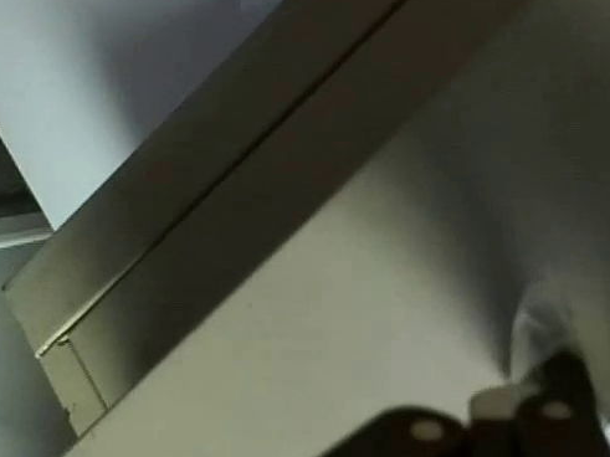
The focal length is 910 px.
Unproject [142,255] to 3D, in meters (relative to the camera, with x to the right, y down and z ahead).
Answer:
(-0.054, 0.009, 0.319)

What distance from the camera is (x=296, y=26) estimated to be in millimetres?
314

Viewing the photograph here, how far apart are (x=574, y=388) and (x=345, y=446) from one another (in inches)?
1.49

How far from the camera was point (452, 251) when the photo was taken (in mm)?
200

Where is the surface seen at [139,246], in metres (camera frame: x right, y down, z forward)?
(-0.055, 0.007, 0.320)

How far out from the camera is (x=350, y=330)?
8.22 inches

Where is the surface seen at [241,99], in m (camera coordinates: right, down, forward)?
(-0.020, -0.043, 0.316)

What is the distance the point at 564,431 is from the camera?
0.378ft

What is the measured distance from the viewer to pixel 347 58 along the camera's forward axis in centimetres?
29.9

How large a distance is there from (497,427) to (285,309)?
0.097 m

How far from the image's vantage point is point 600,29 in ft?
0.635

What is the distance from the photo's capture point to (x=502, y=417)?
130 mm

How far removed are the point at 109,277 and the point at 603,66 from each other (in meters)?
0.191

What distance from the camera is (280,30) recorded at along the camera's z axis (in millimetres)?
317

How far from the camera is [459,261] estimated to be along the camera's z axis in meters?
0.199
